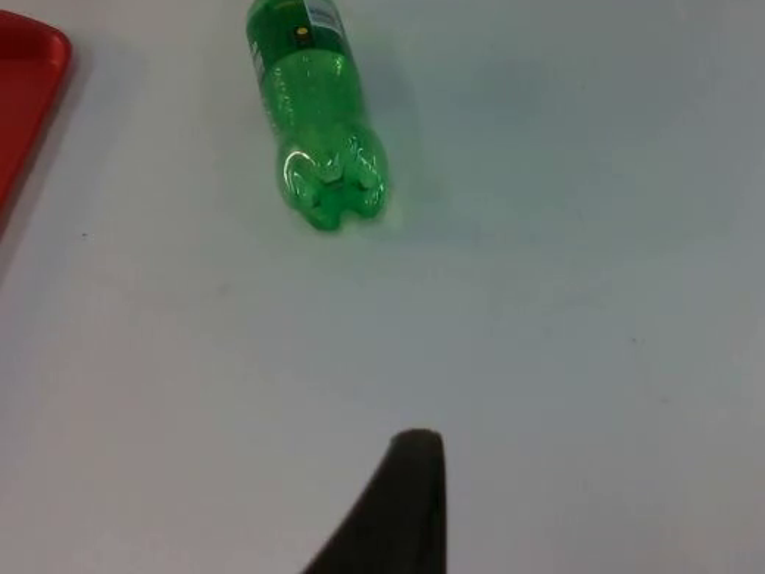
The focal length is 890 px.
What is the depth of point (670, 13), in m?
0.63
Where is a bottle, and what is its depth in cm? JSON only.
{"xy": [331, 158], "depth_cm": 48.1}
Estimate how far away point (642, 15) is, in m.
0.63
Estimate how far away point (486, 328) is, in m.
0.47
